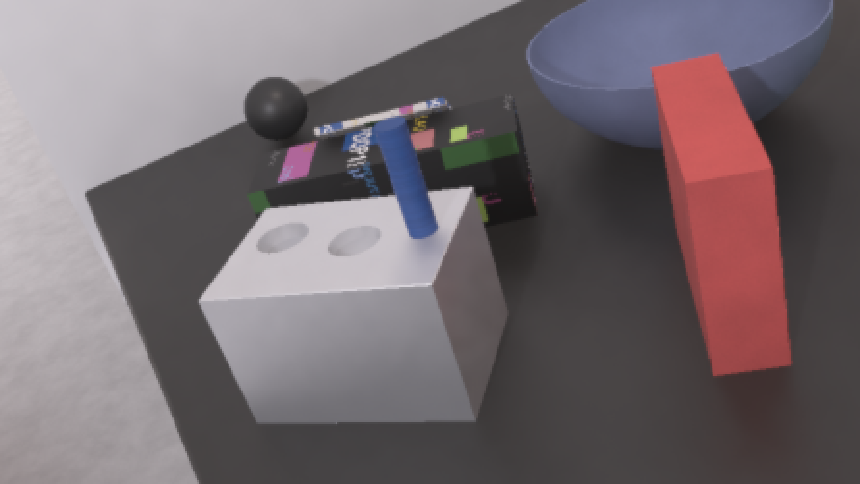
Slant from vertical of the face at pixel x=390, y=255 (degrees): 90
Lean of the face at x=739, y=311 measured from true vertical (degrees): 0
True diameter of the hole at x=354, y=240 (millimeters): 21
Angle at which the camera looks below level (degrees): 30
